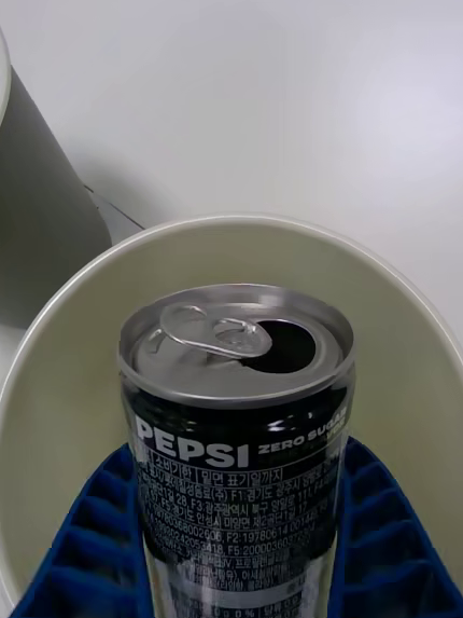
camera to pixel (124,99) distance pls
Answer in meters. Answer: The camera is 0.512 m from pixel (124,99).
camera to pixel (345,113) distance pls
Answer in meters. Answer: The camera is 0.477 m from pixel (345,113).
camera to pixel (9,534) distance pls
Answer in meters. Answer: The camera is 0.171 m from pixel (9,534).
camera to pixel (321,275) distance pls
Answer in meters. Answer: The camera is 0.214 m from pixel (321,275).
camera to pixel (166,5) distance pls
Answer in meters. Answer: The camera is 0.551 m from pixel (166,5).
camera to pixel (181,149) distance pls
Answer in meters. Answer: The camera is 0.485 m from pixel (181,149).
